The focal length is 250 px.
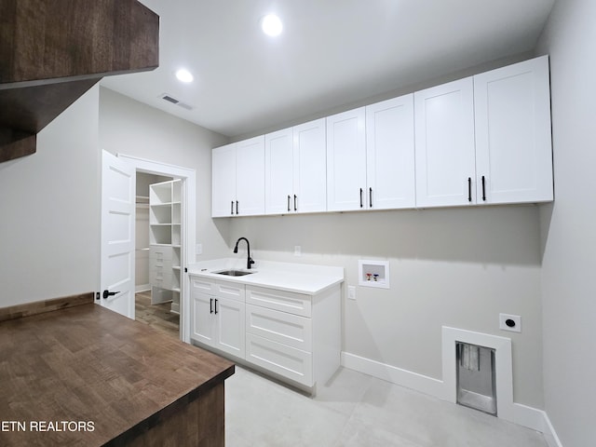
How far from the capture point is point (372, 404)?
1.97 meters

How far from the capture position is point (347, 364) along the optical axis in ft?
8.16

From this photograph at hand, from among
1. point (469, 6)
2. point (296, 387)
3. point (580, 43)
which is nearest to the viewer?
point (580, 43)

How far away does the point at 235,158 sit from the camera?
307 cm

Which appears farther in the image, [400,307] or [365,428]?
[400,307]

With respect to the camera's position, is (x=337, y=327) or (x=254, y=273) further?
(x=254, y=273)

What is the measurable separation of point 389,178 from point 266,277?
4.93 feet

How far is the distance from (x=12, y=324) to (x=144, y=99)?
7.36ft

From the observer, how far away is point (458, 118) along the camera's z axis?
180 centimetres

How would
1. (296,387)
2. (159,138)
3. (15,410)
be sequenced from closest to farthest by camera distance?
(15,410)
(296,387)
(159,138)

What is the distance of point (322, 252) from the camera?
107 inches

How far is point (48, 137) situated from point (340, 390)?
104 inches

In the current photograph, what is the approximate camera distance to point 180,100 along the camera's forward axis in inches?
99.5

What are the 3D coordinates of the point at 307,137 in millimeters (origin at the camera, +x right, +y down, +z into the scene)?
(98, -860, 2506)

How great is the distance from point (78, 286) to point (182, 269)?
5.49 ft

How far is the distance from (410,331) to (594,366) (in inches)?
46.7

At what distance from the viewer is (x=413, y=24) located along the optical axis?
1.59 metres

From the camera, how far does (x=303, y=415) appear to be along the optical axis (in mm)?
1854

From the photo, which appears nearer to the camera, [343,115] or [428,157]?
[428,157]

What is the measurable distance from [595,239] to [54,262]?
259 cm

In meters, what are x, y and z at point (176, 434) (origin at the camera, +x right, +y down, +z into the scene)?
(-0.30, 0.52, 0.62)

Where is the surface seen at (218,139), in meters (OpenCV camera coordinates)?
(-1.09, -1.15, 3.42)

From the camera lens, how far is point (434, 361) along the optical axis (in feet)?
6.86
